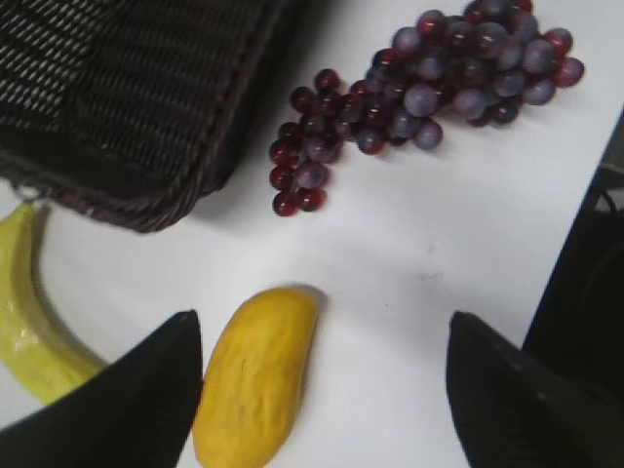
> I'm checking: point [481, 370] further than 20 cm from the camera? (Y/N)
N.
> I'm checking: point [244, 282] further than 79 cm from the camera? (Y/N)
N.
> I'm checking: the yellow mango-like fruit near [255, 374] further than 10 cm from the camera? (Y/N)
Y.
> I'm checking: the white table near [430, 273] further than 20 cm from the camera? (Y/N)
Y.
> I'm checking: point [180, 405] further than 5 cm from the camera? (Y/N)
Y.
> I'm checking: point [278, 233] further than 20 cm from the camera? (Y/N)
Y.
